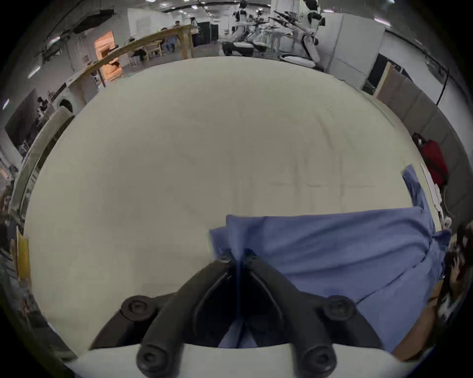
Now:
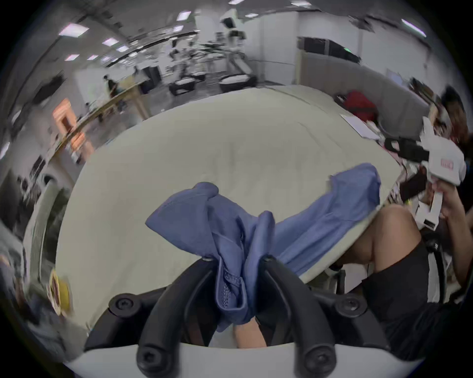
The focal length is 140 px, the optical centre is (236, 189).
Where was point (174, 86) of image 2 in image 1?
[229, 46]
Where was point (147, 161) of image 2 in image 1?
[161, 112]
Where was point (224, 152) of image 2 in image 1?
[317, 153]
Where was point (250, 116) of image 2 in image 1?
[342, 108]
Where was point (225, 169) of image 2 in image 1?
[320, 198]
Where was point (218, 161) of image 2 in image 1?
[307, 168]
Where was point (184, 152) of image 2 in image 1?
[234, 116]
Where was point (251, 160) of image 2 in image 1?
[360, 195]
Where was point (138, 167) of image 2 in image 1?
[143, 118]
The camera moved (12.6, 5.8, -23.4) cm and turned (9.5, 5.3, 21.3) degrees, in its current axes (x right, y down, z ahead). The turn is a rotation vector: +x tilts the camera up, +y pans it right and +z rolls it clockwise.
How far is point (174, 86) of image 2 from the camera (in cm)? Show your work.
Same point in image 1: (229, 46)
Lens distortion: too large to triangulate
Depth by eye ~ 260.8 cm
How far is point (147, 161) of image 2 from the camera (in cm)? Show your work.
Same point in image 1: (161, 112)
Lens distortion: too large to triangulate
Depth by eye ~ 48.1 cm
